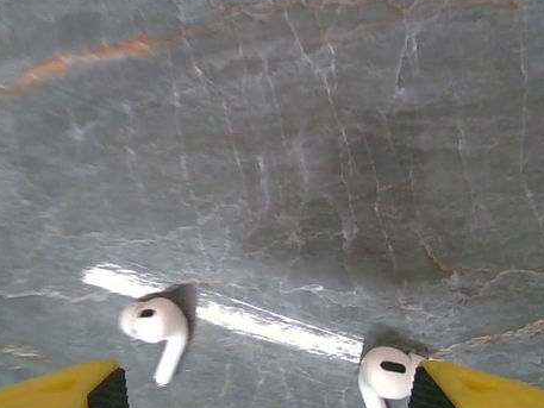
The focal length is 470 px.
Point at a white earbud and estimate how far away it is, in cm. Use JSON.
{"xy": [155, 320], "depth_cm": 15.2}
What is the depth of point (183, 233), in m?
0.161
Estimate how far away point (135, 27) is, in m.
0.156
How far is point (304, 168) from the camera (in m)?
0.149
